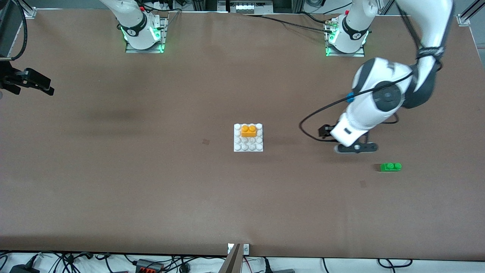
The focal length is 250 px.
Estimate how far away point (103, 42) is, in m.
1.286
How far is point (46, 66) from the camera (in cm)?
124.2
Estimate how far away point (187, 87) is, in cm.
120.1
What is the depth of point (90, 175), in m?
1.062
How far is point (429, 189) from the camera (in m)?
1.040
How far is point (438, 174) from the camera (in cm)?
106.0
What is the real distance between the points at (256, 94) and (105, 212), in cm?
83.0
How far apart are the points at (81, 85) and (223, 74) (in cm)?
69.6
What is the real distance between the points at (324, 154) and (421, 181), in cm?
42.0
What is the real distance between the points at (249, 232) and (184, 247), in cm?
26.1
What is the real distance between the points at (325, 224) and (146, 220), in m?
0.724
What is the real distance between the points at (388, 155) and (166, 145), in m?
0.981
